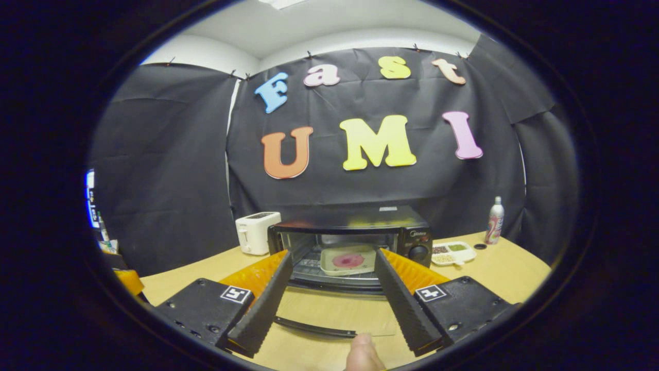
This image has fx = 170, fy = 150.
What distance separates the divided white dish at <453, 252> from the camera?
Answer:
0.397 m
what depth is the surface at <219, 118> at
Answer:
0.808 m
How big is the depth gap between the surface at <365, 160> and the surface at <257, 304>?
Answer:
0.703 m
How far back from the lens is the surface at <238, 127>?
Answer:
0.936 m
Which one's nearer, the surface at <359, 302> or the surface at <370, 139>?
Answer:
the surface at <359, 302>
